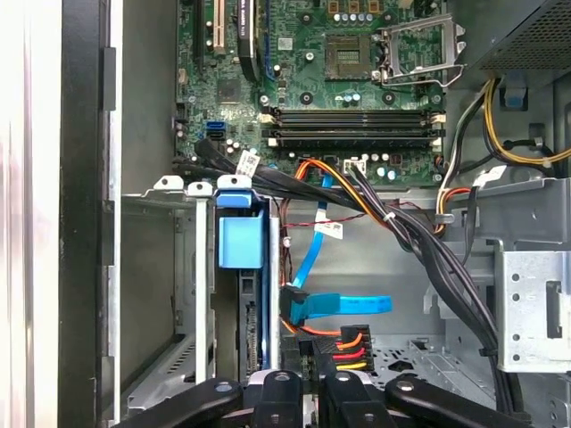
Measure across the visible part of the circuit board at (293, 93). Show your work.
Real size ≈ 24.4 cm
Edge pixels: (177, 93), (442, 93)
Apparent size = 442 - 177 = 265 px
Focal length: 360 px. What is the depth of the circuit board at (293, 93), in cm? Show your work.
Distance from the camera = focal length * real size / apparent size = 360 * 24.4 / 265 = 33.1 cm
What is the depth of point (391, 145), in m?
0.312
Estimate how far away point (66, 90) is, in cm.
16.8
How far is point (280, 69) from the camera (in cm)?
32.2
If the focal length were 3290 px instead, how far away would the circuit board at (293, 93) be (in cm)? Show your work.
Distance from the camera = focal length * real size / apparent size = 3290 * 24.4 / 265 = 302.9 cm
